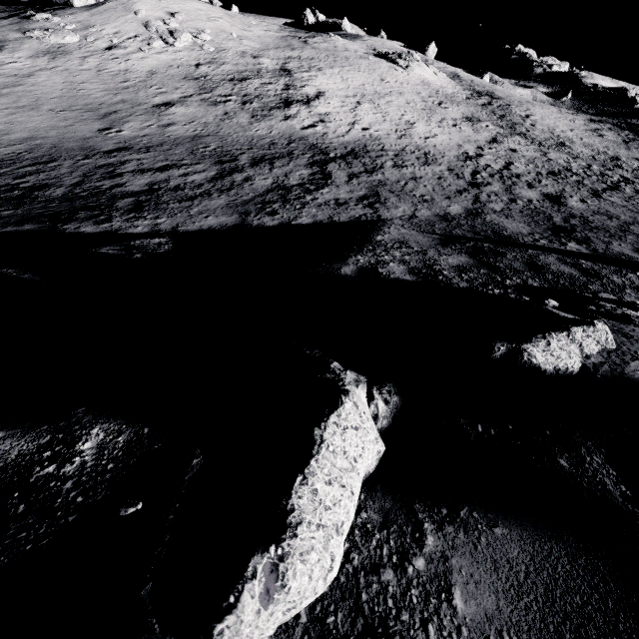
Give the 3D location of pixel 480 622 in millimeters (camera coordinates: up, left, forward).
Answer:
(-1131, -602, 1192)

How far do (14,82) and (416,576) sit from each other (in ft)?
85.1

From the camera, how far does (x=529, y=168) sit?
55.5ft

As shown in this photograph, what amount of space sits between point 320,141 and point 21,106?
45.8 ft

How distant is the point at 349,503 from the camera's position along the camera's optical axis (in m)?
1.02

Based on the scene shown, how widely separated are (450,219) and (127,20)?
29739 millimetres

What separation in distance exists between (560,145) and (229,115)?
951 inches

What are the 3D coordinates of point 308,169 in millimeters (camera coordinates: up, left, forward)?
(6048, 462, 12859)

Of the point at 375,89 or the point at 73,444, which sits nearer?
the point at 73,444

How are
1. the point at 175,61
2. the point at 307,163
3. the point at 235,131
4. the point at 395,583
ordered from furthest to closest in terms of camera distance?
the point at 175,61 → the point at 235,131 → the point at 307,163 → the point at 395,583

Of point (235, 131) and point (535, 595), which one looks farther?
point (235, 131)

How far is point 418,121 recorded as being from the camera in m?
22.4

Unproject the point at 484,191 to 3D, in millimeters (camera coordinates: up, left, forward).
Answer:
(5154, -6639, 12836)

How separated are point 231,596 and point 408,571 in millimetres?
932

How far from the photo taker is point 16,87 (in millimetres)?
16156

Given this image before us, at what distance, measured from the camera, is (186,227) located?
7.80 m

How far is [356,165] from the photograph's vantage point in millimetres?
13922

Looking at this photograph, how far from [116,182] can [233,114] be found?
9.96 m

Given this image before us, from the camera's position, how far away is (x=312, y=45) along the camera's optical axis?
32.1m

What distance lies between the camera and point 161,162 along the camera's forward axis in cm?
1183

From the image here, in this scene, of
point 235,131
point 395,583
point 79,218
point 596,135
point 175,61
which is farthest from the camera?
point 596,135

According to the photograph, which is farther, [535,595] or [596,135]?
[596,135]

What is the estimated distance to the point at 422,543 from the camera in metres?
1.45
